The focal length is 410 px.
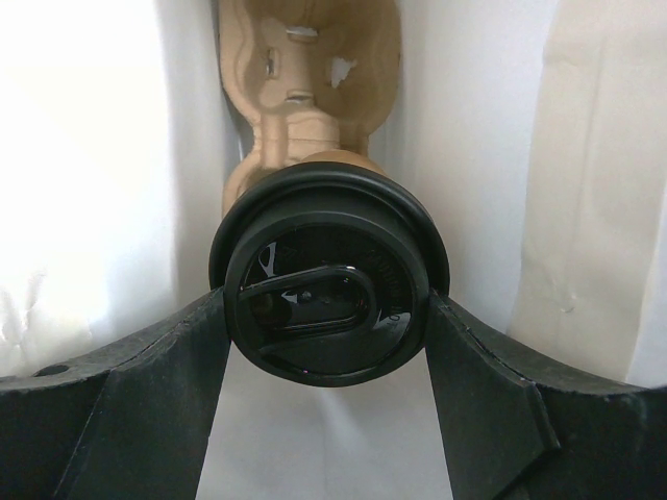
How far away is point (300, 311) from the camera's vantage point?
0.467 feet

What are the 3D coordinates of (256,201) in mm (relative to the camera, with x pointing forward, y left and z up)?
(136, 28, 15)

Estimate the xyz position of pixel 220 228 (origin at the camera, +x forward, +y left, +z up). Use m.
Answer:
(0.141, 0.042, 0.007)

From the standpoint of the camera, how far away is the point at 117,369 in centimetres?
7.6

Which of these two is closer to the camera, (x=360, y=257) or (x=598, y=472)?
(x=598, y=472)

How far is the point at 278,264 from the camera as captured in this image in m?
0.135

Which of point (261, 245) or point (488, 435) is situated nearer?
point (488, 435)

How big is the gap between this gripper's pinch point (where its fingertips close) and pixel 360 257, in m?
0.025

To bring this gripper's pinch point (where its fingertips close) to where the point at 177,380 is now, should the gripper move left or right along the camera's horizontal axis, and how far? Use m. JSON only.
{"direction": "left", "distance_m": 0.035}

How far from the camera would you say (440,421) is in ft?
0.406

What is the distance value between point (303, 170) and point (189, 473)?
9.3 centimetres

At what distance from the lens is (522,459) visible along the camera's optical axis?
0.067 meters

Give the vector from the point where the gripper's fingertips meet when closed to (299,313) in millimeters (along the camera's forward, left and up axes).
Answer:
(-7, 9, -4)

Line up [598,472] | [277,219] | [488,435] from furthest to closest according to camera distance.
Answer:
[277,219] > [488,435] > [598,472]

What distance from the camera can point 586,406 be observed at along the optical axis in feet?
0.162

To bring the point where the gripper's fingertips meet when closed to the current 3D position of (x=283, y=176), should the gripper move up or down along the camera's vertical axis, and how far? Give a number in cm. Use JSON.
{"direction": "up", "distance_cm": 4.2}

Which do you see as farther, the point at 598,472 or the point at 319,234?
the point at 319,234

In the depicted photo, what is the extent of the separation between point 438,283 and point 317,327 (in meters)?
0.045

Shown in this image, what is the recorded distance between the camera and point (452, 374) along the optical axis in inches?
4.31

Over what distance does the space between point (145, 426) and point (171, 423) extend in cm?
1.4

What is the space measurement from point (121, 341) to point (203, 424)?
1.53 inches

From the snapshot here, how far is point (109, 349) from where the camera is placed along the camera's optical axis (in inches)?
3.54

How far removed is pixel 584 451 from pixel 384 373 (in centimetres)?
9.7

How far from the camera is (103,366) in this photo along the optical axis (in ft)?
0.262

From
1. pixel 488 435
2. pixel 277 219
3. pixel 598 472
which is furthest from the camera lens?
pixel 277 219

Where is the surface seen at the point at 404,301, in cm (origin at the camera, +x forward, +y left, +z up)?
(13.7, -2.1, -1.8)

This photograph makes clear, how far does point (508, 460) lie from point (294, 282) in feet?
0.266
